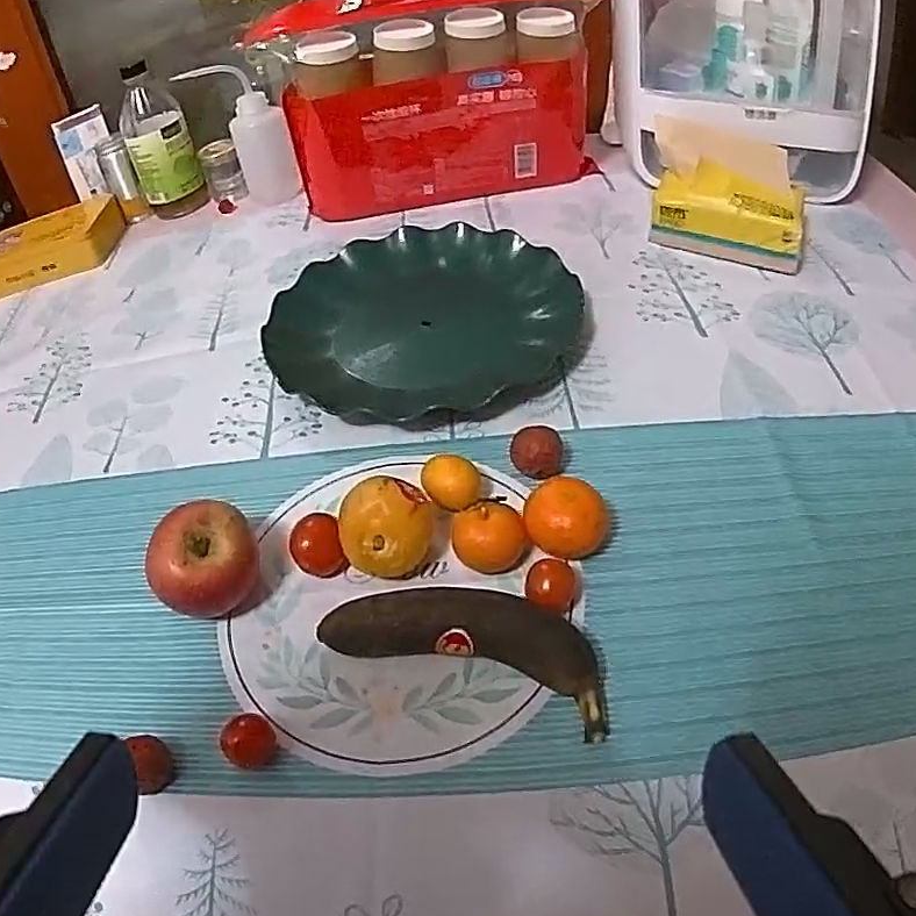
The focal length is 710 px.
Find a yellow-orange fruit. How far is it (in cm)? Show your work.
Location: (386, 528)
Edge pixels: (337, 515), (435, 541)
Apparent size = √((435 − 337)² + (541 − 515)²) = 101 px
Real size ≈ 5.4 cm
Depth = focal length × real size / apparent size = 710 × 5.4 / 101 = 38.0 cm
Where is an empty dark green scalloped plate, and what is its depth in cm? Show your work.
Location: (424, 330)
Edge pixels: (261, 341), (589, 309)
Apparent size = √((589 − 261)² + (341 − 309)²) = 330 px
Real size ≈ 24.7 cm
Depth = focal length × real size / apparent size = 710 × 24.7 / 330 = 53.1 cm
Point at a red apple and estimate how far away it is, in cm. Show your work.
Location: (200, 557)
Edge pixels: (202, 500), (202, 618)
Apparent size = 618 − 500 = 118 px
Real size ≈ 6.5 cm
Depth = focal length × real size / apparent size = 710 × 6.5 / 118 = 39.1 cm
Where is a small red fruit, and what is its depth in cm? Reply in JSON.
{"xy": [151, 763], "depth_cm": 33.2}
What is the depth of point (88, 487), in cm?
48.8
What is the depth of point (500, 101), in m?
0.570
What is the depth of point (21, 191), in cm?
80.8
